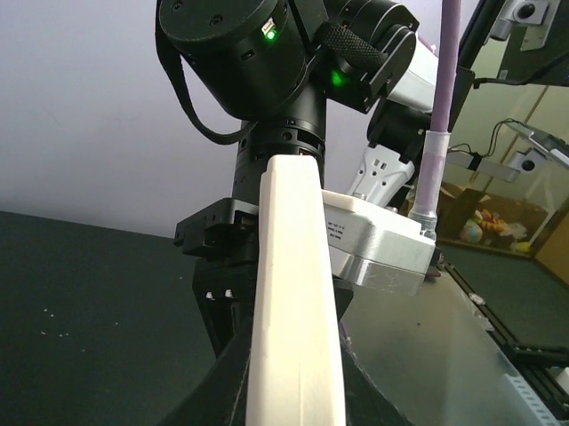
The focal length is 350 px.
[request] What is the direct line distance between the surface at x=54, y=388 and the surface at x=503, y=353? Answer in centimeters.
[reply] 75.9 centimeters.
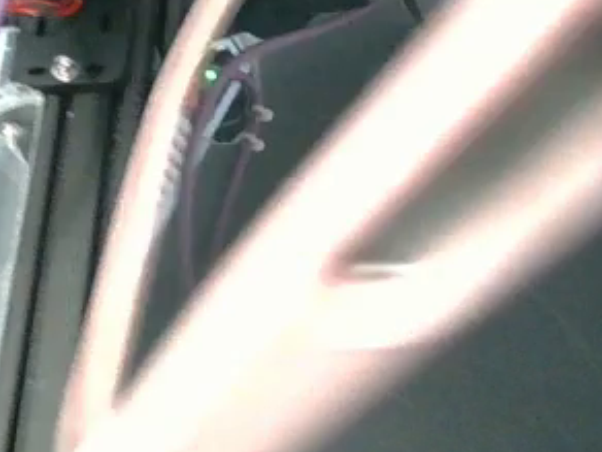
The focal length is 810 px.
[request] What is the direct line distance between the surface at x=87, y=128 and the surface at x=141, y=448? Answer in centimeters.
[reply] 41.1 centimeters.
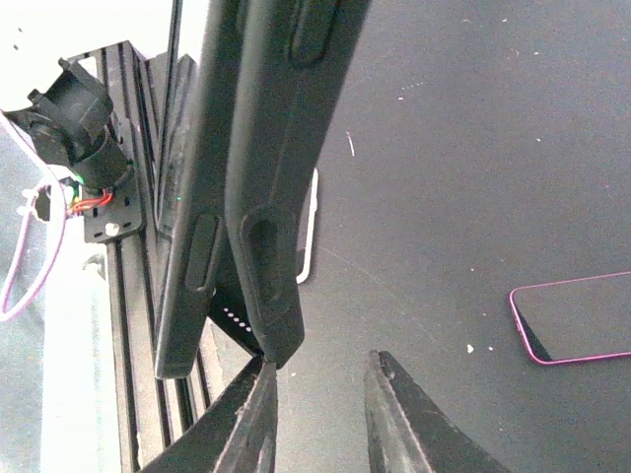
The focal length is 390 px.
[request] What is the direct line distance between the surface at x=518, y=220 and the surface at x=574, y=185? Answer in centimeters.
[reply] 7.9 centimeters.
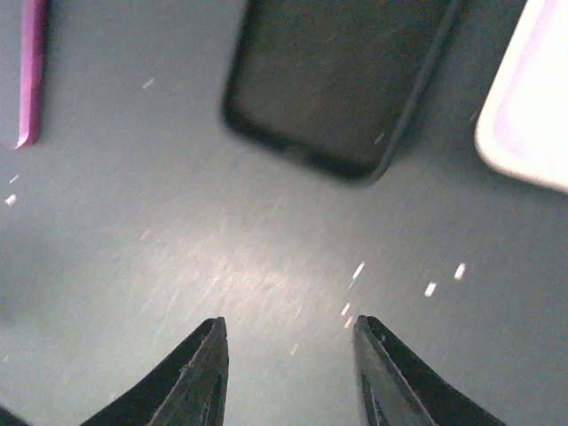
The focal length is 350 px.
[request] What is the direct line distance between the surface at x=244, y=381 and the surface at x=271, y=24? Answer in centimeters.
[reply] 18.3 centimeters.
